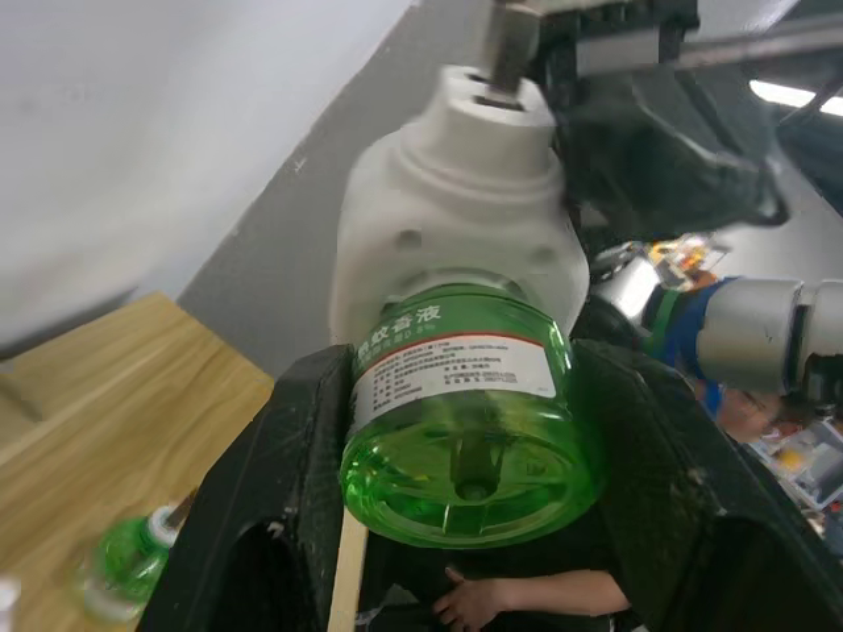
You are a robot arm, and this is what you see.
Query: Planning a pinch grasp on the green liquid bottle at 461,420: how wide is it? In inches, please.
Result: 1.3
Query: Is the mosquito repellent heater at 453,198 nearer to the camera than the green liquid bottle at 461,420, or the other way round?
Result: green liquid bottle
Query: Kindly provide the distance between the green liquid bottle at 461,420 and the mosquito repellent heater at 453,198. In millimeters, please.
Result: 42
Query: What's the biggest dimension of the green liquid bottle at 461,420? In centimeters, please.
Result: 4.7
